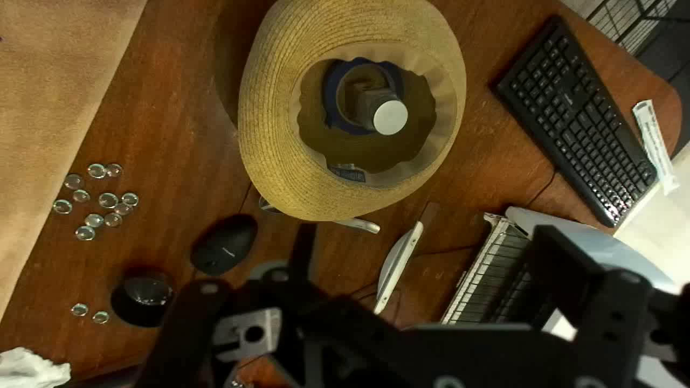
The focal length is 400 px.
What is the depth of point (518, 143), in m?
0.67
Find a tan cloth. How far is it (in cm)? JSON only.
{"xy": [54, 80], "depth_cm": 43.5}
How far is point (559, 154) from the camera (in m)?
0.69
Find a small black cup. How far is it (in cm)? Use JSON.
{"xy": [126, 311], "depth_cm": 56.0}
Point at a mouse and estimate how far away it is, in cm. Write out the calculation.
Position in the image: (224, 245)
Edge pixels: (197, 269), (254, 218)
Apparent size = sqrt((254 - 197)**2 + (269 - 218)**2) = 76 px
Actual size ~ 10.8 cm
Depth = focal length * actual size / apparent size = 400 * 10.8 / 76 = 56.8 cm
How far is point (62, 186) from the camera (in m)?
0.49
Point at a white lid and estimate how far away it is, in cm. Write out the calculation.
Position in the image: (390, 117)
Edge pixels: (374, 125), (407, 110)
Apparent size = sqrt((407 - 374)**2 + (125 - 110)**2) = 36 px
Actual size ~ 4.2 cm
Depth = focal length * actual size / apparent size = 400 * 4.2 / 36 = 46.7 cm
